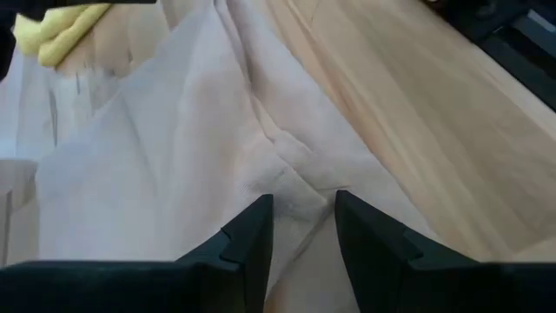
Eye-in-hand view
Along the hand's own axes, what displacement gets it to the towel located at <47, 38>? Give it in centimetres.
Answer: The arm brings its fingertips to the towel located at <47, 38> by translating the gripper 26 cm to the left, 8 cm up and 23 cm forward.
